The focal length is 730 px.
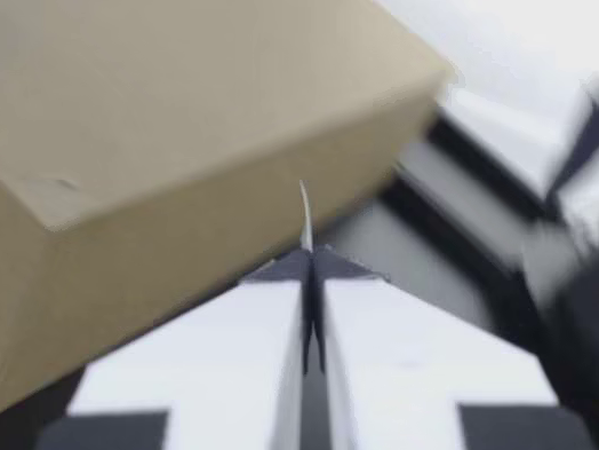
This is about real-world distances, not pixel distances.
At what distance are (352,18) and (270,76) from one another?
0.15 metres

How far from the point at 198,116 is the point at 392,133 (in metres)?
0.22

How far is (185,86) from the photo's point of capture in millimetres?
350

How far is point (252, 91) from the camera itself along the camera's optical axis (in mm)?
378

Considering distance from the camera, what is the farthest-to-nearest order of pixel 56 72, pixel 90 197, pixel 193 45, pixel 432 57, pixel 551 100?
pixel 551 100 → pixel 432 57 → pixel 193 45 → pixel 56 72 → pixel 90 197

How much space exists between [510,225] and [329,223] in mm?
229

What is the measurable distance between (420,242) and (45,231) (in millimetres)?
397

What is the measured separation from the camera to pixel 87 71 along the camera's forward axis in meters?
0.32

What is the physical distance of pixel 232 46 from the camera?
40.5cm

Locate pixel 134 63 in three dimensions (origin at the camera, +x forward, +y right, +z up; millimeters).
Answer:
(343, -77, 75)

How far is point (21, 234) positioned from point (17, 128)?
1.73 inches

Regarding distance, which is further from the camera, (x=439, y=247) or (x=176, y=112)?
(x=439, y=247)

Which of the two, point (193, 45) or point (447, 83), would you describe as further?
point (447, 83)

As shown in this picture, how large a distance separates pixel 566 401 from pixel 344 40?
0.31 metres

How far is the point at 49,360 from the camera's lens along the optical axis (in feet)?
1.06

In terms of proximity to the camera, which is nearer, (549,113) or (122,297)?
(122,297)

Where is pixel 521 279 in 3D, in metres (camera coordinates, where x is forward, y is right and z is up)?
(0.592, 0.182, -0.045)

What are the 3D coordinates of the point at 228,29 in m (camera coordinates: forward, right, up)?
(0.418, -0.041, 0.112)

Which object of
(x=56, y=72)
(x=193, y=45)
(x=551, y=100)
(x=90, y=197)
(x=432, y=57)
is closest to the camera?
(x=90, y=197)

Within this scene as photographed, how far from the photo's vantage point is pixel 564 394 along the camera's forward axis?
1.773 feet

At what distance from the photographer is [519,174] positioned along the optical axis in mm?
757

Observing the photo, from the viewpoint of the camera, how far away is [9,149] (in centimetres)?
26.0

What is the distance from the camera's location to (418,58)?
536 mm
